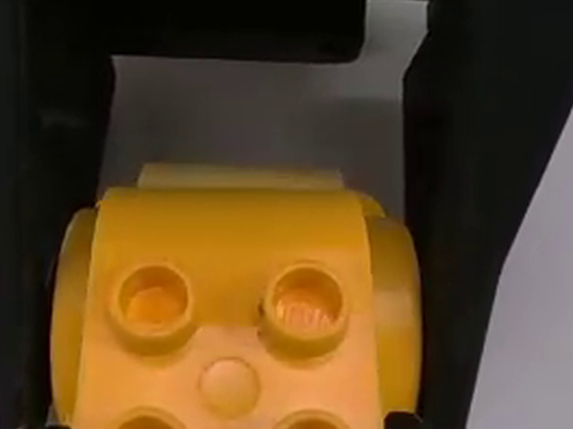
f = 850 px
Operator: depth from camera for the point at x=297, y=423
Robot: roughly 87 mm
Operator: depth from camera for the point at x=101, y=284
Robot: roughly 96 mm
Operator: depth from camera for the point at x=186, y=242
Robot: roughly 99 mm
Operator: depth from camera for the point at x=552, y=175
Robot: roughly 182 mm
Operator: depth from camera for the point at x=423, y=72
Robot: roughly 144 mm
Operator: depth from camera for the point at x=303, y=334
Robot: roughly 92 mm
